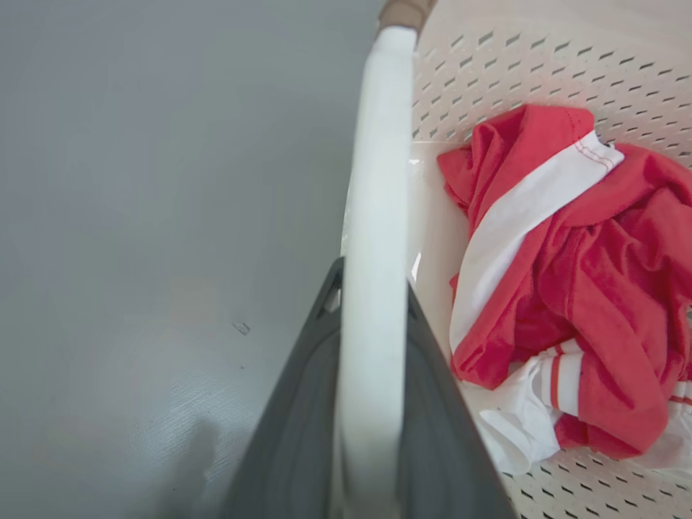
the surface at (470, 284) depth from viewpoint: 7 inches
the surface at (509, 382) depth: 7 inches
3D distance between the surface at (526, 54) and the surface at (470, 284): 4 inches
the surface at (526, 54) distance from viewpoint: 5 inches
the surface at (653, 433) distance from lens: 6 inches
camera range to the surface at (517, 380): 7 inches
